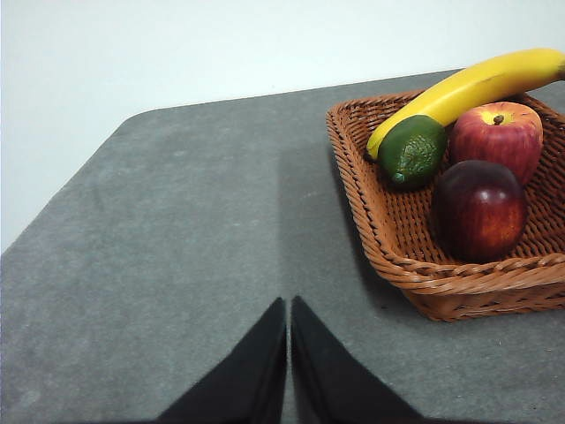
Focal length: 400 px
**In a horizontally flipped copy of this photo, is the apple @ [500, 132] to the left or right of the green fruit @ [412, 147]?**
Left.

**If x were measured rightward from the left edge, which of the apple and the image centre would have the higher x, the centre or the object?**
The object.

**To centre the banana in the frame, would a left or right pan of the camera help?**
Right.

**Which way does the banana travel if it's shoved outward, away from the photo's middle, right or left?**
Right.

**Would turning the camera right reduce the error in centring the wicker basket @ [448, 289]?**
Yes.

